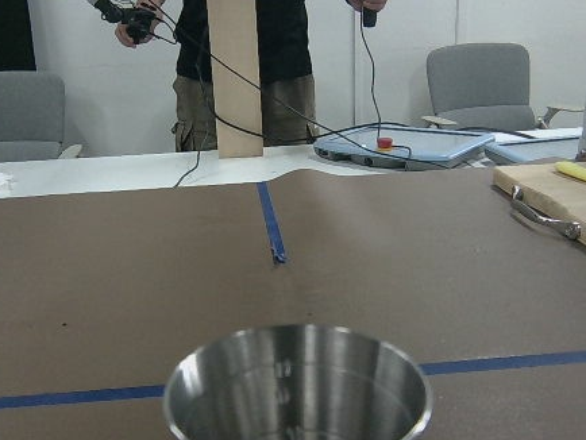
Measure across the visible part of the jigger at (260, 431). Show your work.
True size ≈ 6.9 cm
Opposite edges: (170, 431), (423, 431)
Size in pixels = 423 - 170 = 253 px
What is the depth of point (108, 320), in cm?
39.8
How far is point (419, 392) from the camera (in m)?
0.189
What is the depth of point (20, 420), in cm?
30.4
